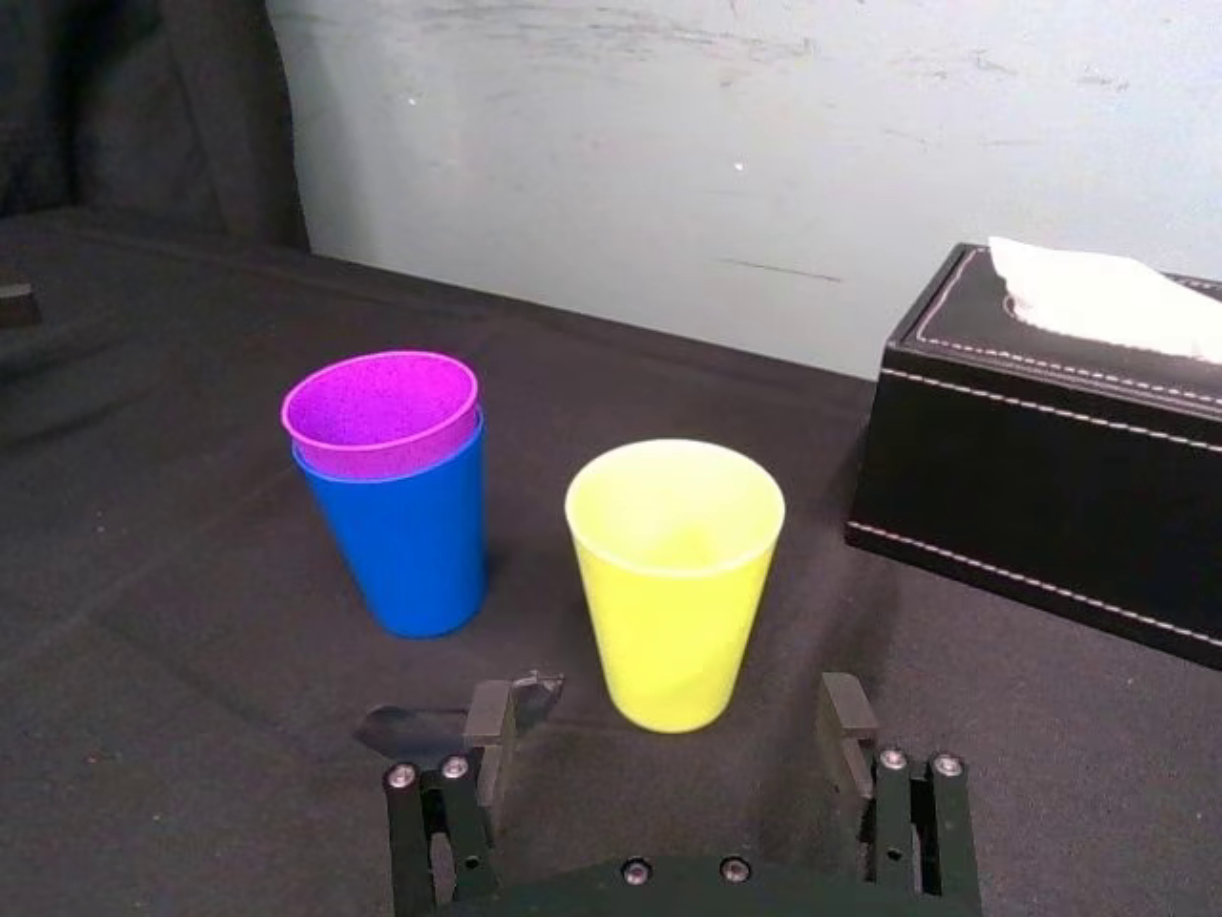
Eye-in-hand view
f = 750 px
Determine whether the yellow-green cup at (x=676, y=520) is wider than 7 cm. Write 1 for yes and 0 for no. 0
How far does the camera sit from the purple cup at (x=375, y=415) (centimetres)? 28 cm.
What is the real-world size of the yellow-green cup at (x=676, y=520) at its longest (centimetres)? 9 cm.
